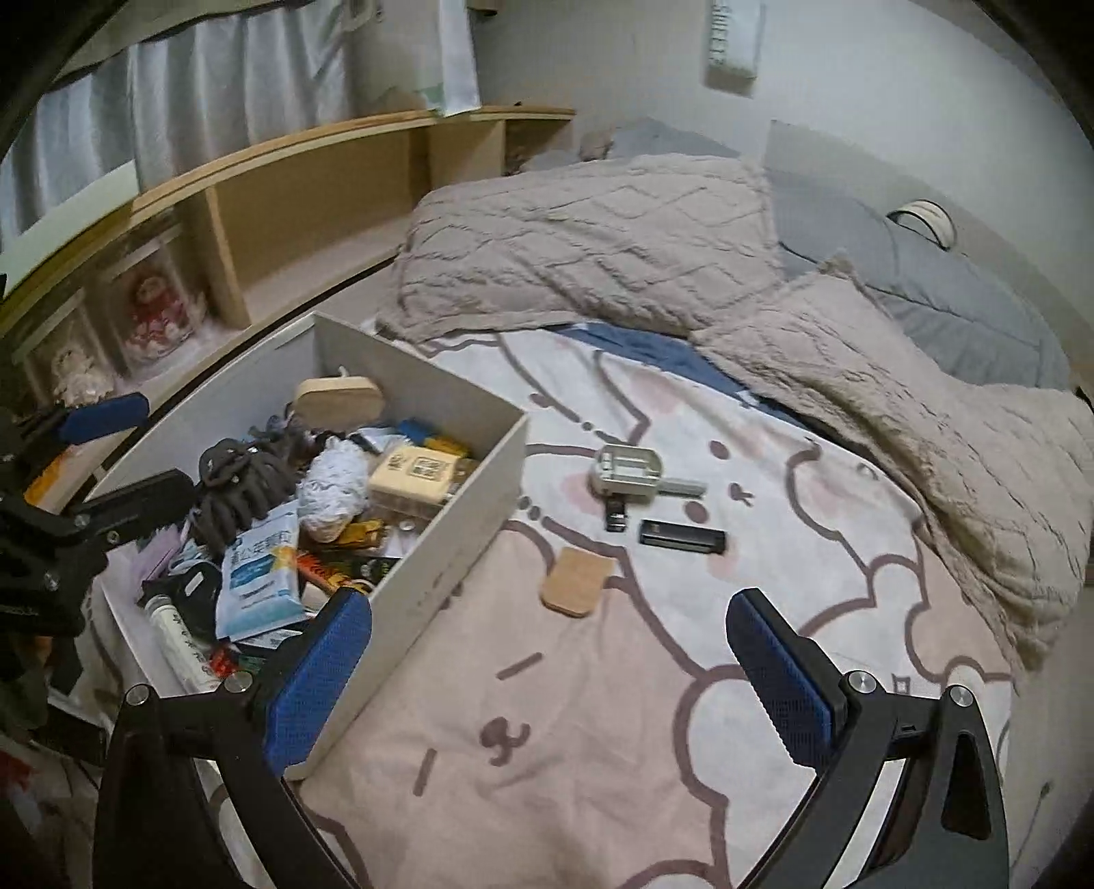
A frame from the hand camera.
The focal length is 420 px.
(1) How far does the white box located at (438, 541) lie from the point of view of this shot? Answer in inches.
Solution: 9.6in
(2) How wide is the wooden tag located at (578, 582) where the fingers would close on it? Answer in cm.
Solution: 4.5cm
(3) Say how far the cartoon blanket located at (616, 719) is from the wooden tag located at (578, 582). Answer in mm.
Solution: 110mm
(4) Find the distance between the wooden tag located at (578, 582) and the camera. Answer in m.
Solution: 0.320m
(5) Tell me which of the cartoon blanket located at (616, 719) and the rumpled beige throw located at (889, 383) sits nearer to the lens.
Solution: The cartoon blanket
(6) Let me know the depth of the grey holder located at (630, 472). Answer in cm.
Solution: 37.3cm
